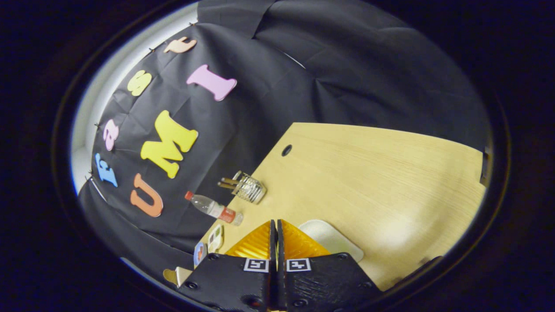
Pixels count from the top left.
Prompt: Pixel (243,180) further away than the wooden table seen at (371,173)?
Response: Yes

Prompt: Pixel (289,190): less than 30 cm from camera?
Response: No

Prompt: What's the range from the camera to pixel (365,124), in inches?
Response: 32.1 in

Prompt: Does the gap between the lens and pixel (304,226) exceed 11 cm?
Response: Yes

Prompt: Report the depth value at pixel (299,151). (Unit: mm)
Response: 491 mm

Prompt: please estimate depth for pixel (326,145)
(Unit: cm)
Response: 39.5 cm

